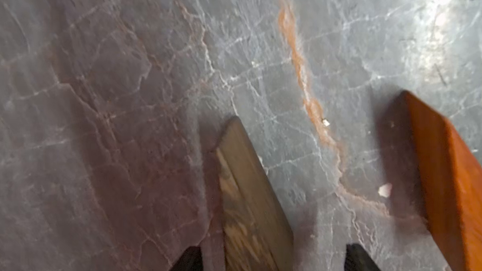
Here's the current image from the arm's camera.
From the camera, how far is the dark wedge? Roughly 4 inches from the viewpoint.
